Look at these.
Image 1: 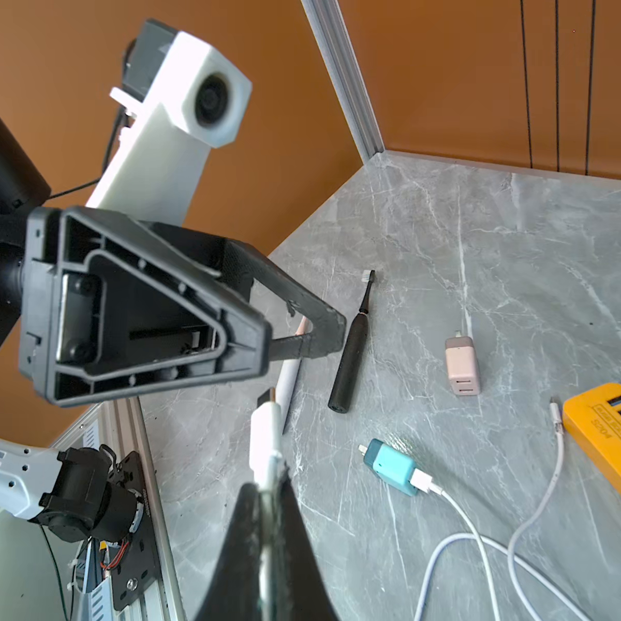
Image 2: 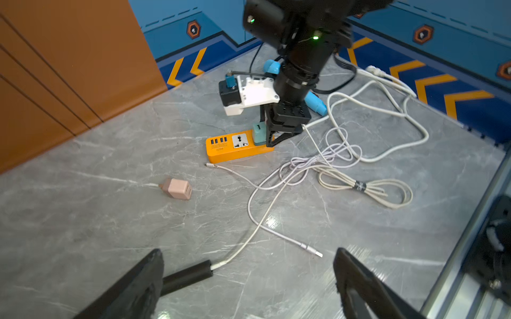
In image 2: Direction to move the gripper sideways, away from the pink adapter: right.
